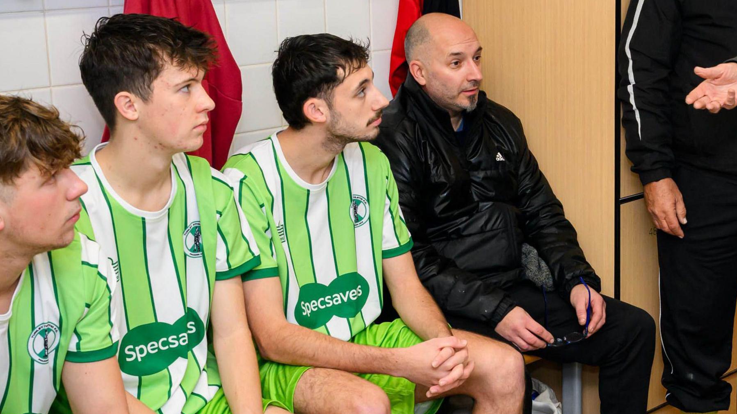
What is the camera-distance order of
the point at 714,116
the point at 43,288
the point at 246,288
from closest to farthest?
the point at 43,288, the point at 246,288, the point at 714,116

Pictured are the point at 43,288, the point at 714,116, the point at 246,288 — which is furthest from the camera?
the point at 714,116

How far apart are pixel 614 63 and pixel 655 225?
0.46m

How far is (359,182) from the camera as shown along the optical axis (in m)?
2.80

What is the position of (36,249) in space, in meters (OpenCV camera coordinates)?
(-0.54, 0.07, 2.00)

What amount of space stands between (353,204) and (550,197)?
0.64 meters

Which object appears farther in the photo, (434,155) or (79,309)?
(434,155)

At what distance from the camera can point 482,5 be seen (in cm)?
349

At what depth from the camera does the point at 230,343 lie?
248 centimetres

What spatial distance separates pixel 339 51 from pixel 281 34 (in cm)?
48

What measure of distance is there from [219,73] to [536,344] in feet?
3.20

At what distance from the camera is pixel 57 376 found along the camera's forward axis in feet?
7.11

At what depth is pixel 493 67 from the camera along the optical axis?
137 inches

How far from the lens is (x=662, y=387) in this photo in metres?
3.45

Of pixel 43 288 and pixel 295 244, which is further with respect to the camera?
pixel 295 244

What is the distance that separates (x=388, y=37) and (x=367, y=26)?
86mm

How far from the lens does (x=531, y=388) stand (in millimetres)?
2998

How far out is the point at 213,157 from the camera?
278 cm

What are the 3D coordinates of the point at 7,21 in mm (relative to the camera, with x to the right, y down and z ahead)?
(-771, -398, 2621)

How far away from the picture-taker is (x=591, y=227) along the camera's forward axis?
130 inches

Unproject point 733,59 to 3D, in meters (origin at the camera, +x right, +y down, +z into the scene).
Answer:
(0.91, -0.37, 3.02)

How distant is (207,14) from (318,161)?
421mm
